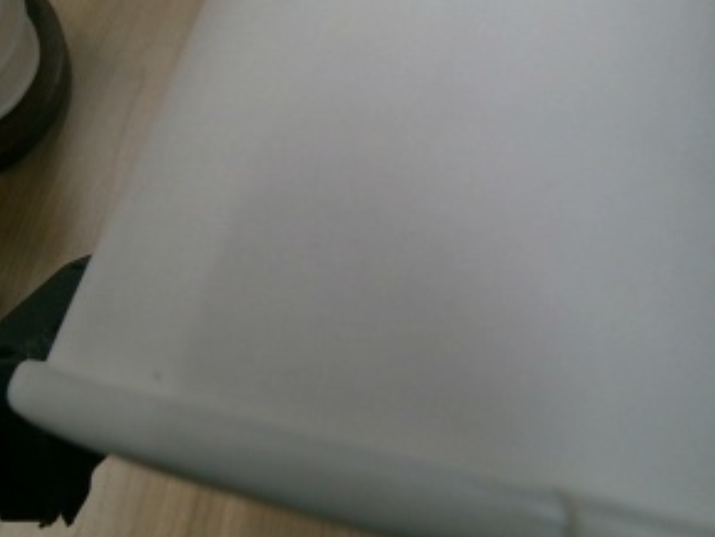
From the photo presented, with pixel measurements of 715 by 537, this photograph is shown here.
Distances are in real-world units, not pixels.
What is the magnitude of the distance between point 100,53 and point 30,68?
0.03m

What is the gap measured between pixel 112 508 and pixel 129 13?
19.1 centimetres

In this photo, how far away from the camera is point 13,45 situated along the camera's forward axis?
0.17 metres

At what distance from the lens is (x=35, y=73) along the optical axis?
18.3cm

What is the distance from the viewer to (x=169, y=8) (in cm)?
22.2

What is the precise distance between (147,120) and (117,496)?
13.5cm

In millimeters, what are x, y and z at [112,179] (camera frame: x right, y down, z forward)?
(-90, -33, 190)

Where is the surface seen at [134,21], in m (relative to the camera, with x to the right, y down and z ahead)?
(-0.093, -0.104, 0.216)

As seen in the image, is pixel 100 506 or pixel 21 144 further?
pixel 21 144

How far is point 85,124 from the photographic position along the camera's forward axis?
0.19 meters

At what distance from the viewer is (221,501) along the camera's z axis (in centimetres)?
16.4

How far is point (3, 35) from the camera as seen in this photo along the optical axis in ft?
0.53

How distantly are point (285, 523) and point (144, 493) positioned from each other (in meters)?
0.04

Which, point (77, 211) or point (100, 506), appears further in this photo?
point (77, 211)

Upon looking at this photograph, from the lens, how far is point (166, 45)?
21.5cm

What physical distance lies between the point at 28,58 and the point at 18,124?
0.02 metres

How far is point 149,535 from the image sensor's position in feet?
0.51

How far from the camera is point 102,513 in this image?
0.506ft

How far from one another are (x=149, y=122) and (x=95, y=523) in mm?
142

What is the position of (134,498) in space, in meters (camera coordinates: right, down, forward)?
(-0.068, 0.071, 0.158)
